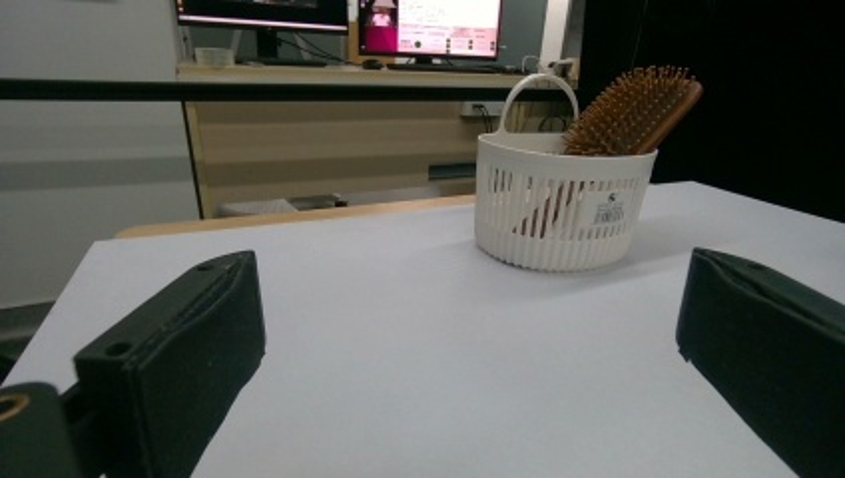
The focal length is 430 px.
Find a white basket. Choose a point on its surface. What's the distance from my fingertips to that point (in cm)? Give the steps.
Where the fingertips would meet: pixel (460, 267), depth ≈ 11.4 cm
White basket: pixel (559, 202), depth ≈ 34.0 cm
Forward = object depth − fingertip depth = 34.0 − 11.4 = 22.6 cm
Right of the fingertips ≈ 9.7 cm
Down from the fingertips ≈ -3.7 cm
Distance = √(forward² + right² + down²) = √(22.6² + 9.7² + (-3.7)²) = 24.9 cm
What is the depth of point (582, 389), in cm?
23.8
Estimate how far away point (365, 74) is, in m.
1.407
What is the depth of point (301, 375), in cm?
23.9
